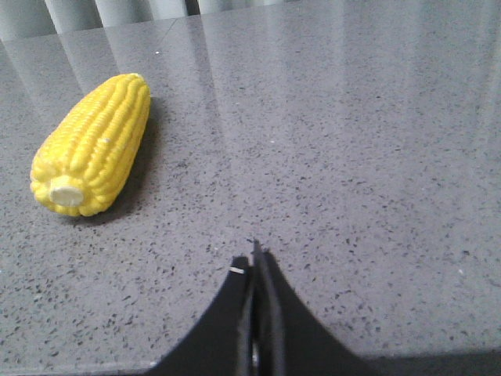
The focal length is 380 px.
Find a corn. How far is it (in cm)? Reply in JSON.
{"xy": [82, 164], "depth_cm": 20.9}
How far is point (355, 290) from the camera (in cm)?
16.6
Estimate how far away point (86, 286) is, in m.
0.19
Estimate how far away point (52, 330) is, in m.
0.17
